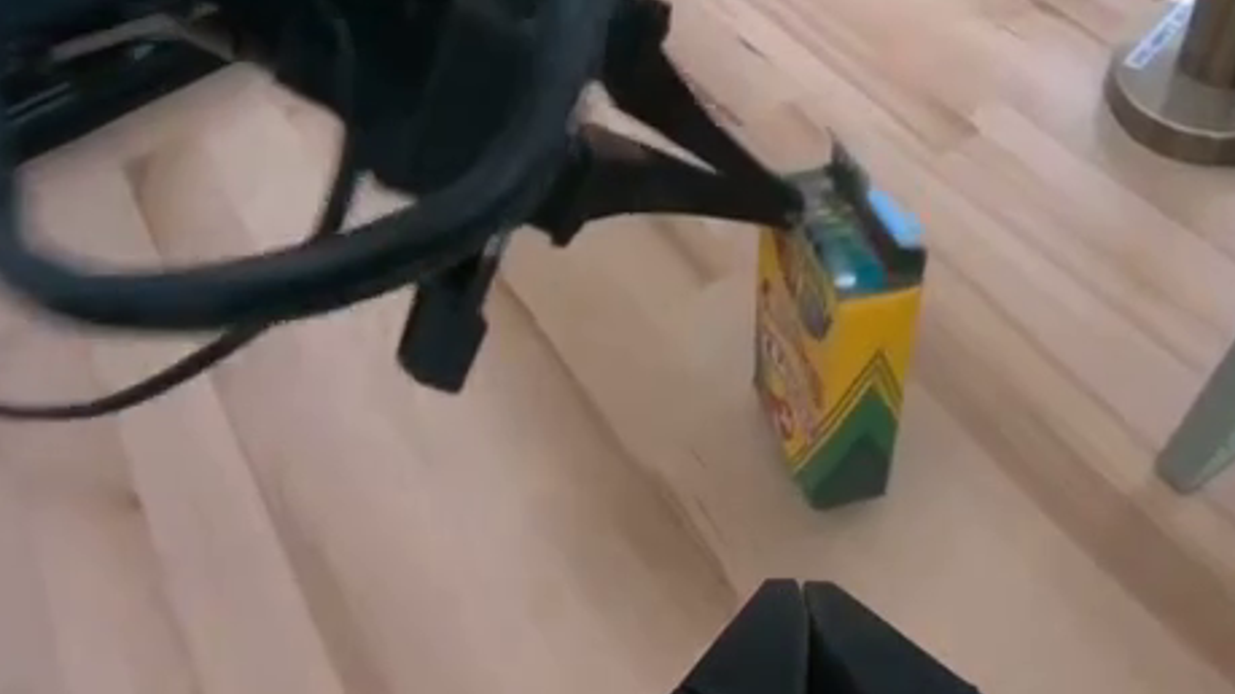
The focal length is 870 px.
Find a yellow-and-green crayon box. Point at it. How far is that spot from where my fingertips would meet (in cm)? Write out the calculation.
Where the fingertips would meet: at (814, 613), depth ≈ 10.9 cm
Yellow-and-green crayon box: at (840, 267), depth ≈ 25.3 cm
Forward = object depth - fingertip depth = 25.3 - 10.9 = 14.4 cm
Right of the fingertips ≈ 2.2 cm
Down from the fingertips ≈ -7.6 cm
Distance = sqrt(forward^2 + right^2 + down^2) = sqrt(14.4^2 + 2.2^2 + (-7.6)^2) = 16.4 cm
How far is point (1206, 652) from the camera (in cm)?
29.1
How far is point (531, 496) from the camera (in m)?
0.35
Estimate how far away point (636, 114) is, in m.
0.24
